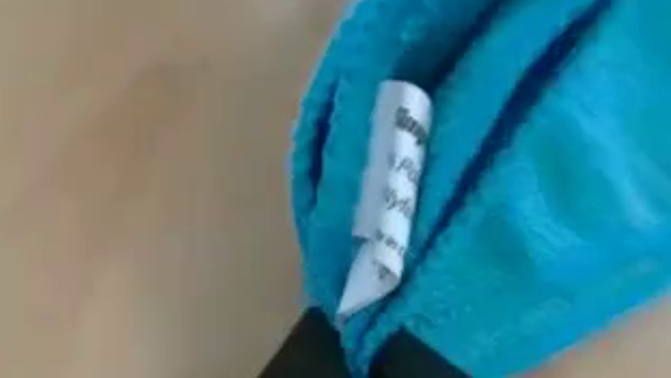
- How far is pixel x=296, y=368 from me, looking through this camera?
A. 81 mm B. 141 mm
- A
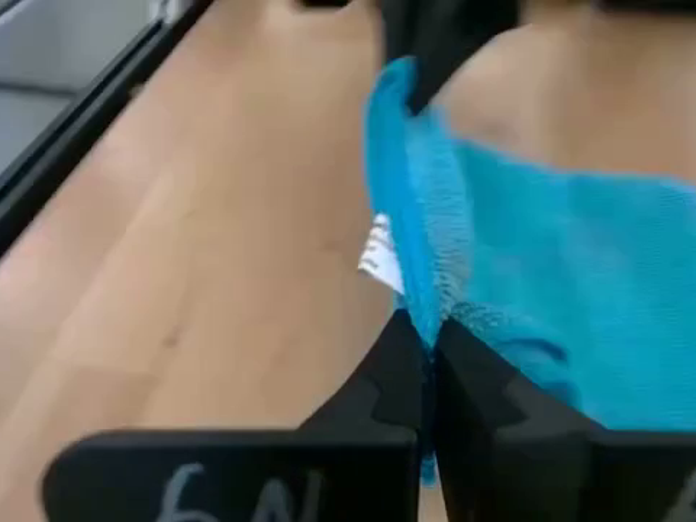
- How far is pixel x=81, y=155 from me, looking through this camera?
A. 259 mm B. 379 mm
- A
